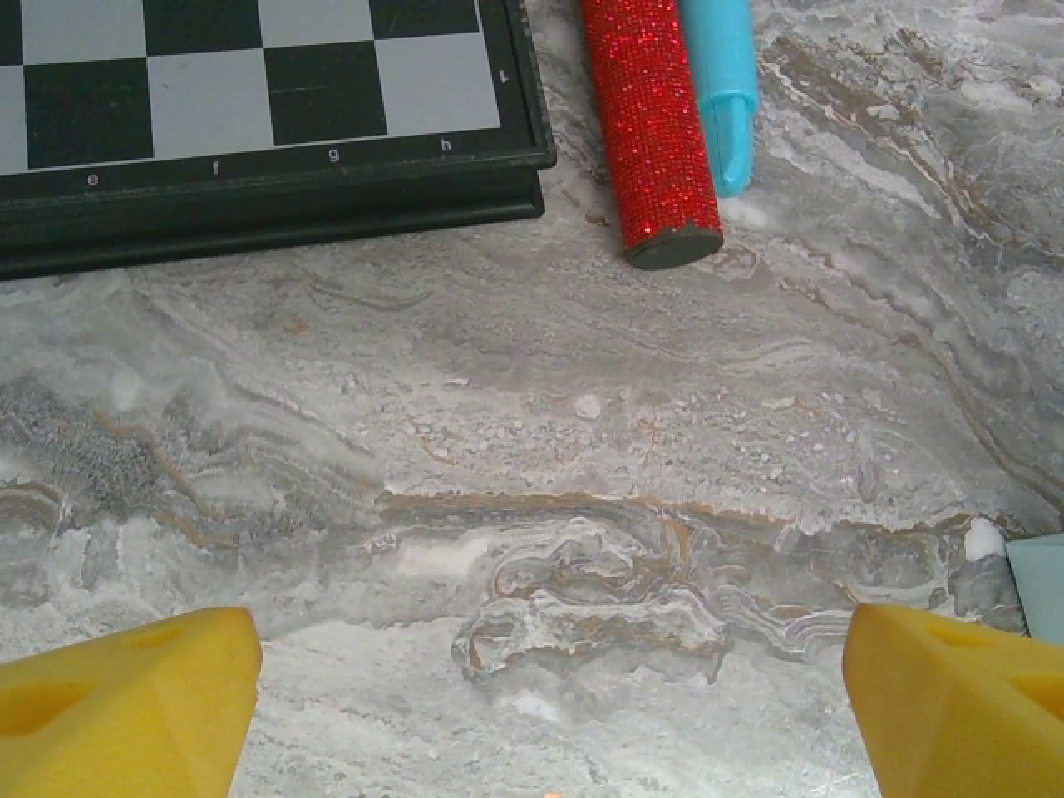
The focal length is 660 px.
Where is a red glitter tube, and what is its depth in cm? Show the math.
Position in the image: (640, 67)
Edge pixels: (605, 138), (700, 120)
Apparent span = √((700 - 605)² + (138 - 120)²) = 97 px
Actual span ≈ 3.9 cm
Depth = focal length × actual span / apparent span = 660 × 3.9 / 97 = 26.5 cm
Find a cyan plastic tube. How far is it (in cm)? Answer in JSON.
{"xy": [719, 25], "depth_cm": 27.5}
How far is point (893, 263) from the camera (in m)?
0.297
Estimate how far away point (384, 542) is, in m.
0.246
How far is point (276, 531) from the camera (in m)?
0.243
